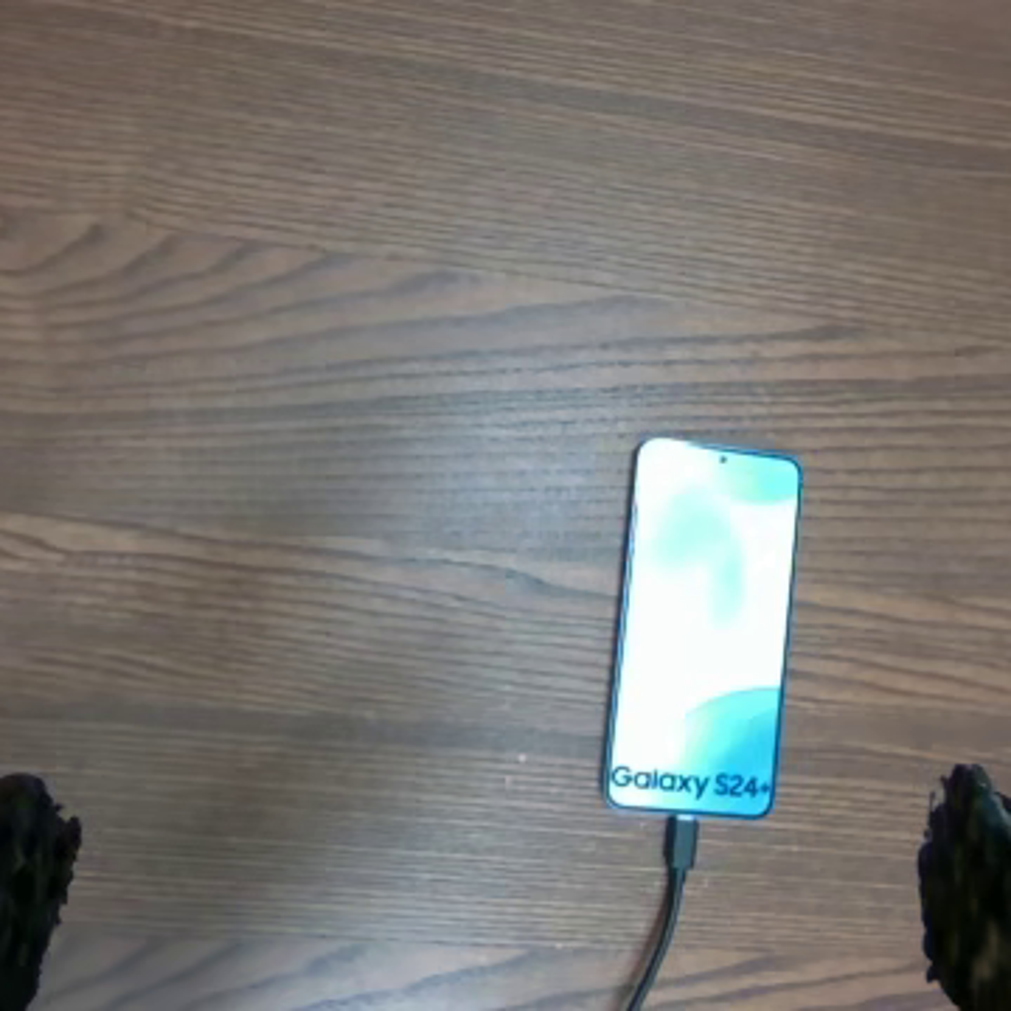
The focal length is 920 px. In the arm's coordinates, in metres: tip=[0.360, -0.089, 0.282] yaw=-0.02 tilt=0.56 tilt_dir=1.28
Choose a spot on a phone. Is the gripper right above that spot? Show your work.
Phone: at (714, 492)
Where the gripper would land: (385, 644)
Offset right in the image ≈ 0.141 m
Offset up in the image ≈ 0.067 m
Image right, in the arm's axes = (cos(yaw), sin(yaw)) = (cos(-0.02), sin(-0.02)) = (1.000, -0.020)
Image up, in the arm's axes = (-sin(yaw), cos(yaw)) = (0.020, 1.000)
Move = offset right · image right + offset up · image up = 0.141 · (1.000, -0.020) + 0.067 · (0.020, 1.000) = (0.142, 0.064) m
New position = tip + move = (0.360, -0.089) + (0.142, 0.064) = (0.502, -0.025) m
Length of the move = √(0.142² + 0.064²) = 0.156 m
Lined up (within 0.02 m)? 0.156 ≥ 0.02, so no
